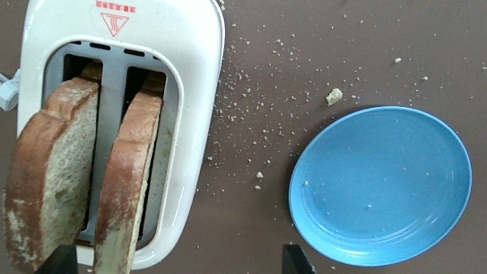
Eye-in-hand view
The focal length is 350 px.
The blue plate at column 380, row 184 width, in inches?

7.7 in

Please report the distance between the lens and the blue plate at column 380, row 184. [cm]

40.2 cm

